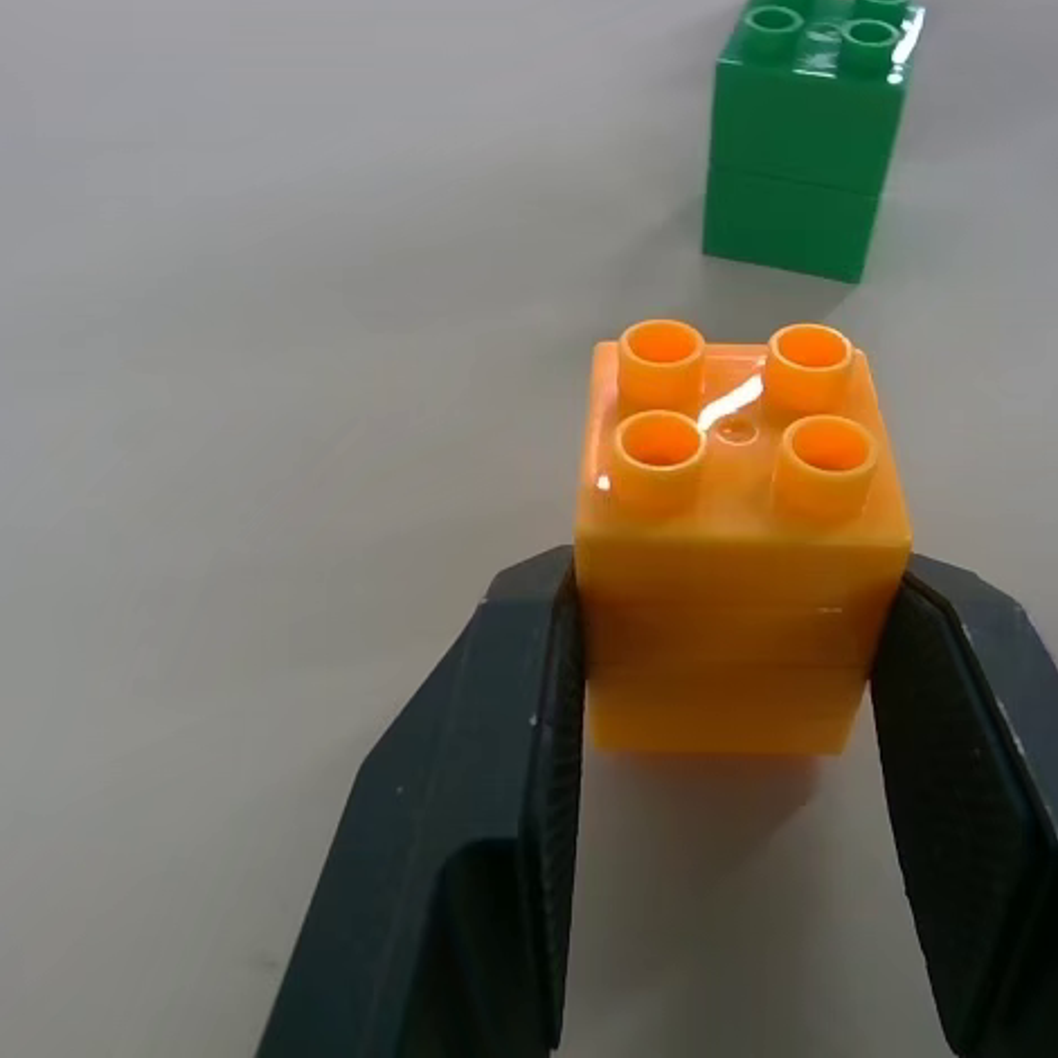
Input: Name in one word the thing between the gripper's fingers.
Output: Block
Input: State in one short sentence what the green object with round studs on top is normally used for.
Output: It is normally used as a toy for building and stacking.
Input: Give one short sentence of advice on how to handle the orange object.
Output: Grip it evenly by its flat sides and keep it upright so its stacked parts stay together.
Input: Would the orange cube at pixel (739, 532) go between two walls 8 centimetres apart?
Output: Yes
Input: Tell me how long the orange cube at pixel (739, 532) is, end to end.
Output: Approx. 4.7 centimetres
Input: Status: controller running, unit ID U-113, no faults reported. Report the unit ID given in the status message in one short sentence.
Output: The unit ID is U-113.
